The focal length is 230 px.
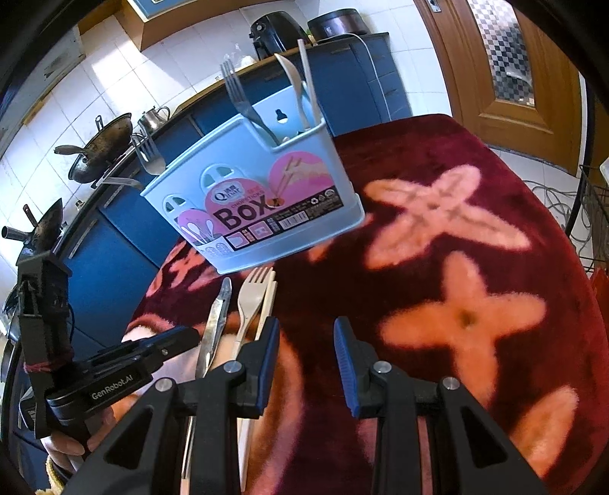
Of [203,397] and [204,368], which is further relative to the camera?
[204,368]

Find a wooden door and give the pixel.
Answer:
[514,76]

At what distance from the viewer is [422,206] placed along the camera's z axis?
196 mm

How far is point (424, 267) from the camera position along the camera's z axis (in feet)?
0.503

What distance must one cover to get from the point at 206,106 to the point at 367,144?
1.758ft

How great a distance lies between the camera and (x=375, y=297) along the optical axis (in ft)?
0.514

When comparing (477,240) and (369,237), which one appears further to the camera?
(369,237)

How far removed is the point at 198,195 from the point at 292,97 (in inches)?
4.97

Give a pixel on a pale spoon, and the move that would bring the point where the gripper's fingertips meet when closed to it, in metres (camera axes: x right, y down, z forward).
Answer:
[293, 83], offset (-0.011, -0.188, 0.024)

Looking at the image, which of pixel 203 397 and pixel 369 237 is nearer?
pixel 203 397

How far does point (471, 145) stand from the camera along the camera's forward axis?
22.1 centimetres

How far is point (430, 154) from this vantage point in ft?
0.798

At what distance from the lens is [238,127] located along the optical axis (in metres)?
0.146

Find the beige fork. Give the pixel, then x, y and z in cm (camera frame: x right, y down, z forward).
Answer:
(251, 300), at (-4.7, 3.2, 19.9)

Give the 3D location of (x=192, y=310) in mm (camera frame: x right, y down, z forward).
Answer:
(-130, 54, 245)

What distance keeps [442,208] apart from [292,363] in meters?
0.183

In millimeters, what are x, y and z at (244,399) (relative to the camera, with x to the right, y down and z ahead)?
(-21, 46, 68)

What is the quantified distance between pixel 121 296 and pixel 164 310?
497mm

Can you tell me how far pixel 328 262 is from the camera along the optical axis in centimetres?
20.1

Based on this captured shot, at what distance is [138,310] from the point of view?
0.317 meters
